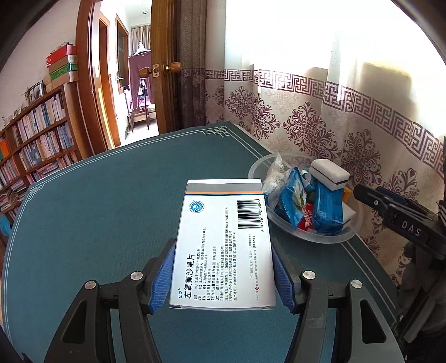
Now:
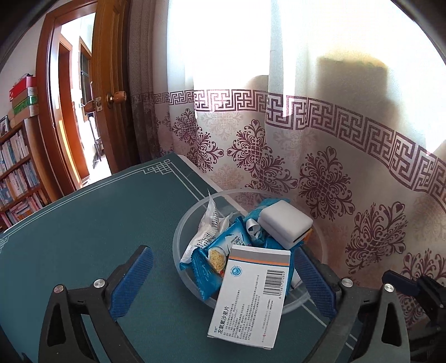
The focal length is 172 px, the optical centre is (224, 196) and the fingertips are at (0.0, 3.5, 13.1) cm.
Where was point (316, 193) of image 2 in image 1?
[353, 167]
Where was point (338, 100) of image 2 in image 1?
[375, 95]
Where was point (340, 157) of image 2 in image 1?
[373, 137]
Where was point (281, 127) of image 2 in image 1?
[335, 107]
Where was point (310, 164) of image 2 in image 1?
[350, 141]
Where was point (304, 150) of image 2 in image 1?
[347, 129]
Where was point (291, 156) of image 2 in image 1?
[339, 130]
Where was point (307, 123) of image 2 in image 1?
[352, 109]
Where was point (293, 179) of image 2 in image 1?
[338, 150]
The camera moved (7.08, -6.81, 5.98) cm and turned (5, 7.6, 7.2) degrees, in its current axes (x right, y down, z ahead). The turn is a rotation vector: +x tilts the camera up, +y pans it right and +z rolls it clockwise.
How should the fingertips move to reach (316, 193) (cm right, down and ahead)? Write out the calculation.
Same point in image 1: (353, 167)
Lens distortion: too large to triangulate
Depth by eye ~ 29.4 cm
Right of the camera ~ 17.4 cm
Down from the camera ~ -0.5 cm
Offset = (right, down, depth) - fingertips = (17.4, -0.5, 29.4) - (0.0, 3.5, 13.1) = (17.4, -4.0, 16.3) cm
Would closing now pinch that exact spot? no
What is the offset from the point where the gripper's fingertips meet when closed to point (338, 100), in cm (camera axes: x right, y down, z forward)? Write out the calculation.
Same point in image 1: (375, 95)
Lens distortion: too large to triangulate
Depth by eye ~ 18.0 cm
Right of the camera ~ 16.7 cm
Down from the camera ~ -14.0 cm
Offset = (right, down, depth) - fingertips = (16.7, -14.0, 18.0) - (0.0, 3.5, 13.1) = (16.7, -17.5, 4.9) cm
Would closing now pinch that exact spot? no
